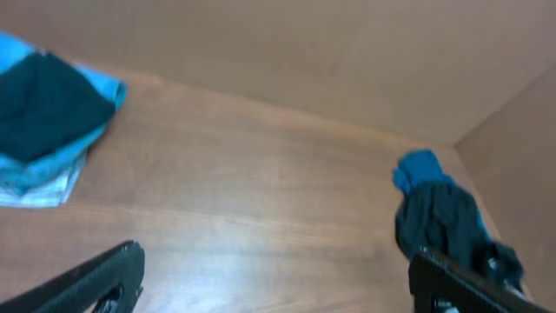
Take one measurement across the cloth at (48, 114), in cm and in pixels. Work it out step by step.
Actual size ≈ 15.4 cm
Opposite edges: (18, 63), (66, 144)
Apparent size = sqrt((66 - 18)^2 + (144 - 63)^2) = 94 px
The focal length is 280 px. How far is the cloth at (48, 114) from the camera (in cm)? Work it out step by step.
Depth = focal length * actual size / apparent size = 280 * 15.4 / 94 = 45.9 cm
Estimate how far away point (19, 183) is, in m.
0.44
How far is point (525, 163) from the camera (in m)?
0.88
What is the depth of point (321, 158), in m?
0.81
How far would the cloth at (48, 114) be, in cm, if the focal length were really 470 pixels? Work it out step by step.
Depth = focal length * actual size / apparent size = 470 * 15.4 / 94 = 77.0 cm
